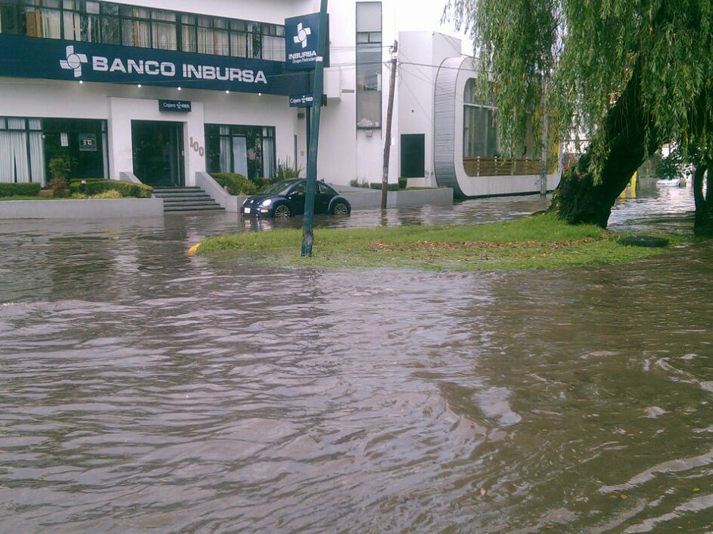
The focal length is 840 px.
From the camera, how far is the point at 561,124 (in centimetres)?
1755

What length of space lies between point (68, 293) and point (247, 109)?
29466 mm

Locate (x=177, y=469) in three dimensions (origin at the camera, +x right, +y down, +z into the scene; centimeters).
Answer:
(-119, 135, 549)

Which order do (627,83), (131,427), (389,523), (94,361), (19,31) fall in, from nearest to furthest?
1. (389,523)
2. (131,427)
3. (94,361)
4. (627,83)
5. (19,31)

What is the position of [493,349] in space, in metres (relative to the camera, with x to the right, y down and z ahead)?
(1.44, 0.87, 8.93)

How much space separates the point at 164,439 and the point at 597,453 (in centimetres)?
307

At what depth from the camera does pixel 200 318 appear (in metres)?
10.7

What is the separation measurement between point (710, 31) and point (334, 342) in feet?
34.8

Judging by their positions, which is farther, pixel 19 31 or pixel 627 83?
pixel 19 31

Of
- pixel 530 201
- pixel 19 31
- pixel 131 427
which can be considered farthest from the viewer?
pixel 530 201

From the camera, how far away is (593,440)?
6095 millimetres

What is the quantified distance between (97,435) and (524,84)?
48.2 ft

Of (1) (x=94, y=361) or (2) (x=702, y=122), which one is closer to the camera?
(1) (x=94, y=361)

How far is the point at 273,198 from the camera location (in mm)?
29397

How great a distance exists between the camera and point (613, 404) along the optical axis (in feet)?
22.8

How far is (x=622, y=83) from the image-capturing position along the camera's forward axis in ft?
55.4

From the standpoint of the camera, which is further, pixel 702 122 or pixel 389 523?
pixel 702 122

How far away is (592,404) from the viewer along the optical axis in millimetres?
6959

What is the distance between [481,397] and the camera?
281 inches

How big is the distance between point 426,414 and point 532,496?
1.67 meters

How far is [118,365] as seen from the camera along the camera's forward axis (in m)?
8.27

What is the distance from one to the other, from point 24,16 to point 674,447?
3288 centimetres

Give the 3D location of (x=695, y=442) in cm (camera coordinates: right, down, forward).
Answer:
(240, 125, 607)
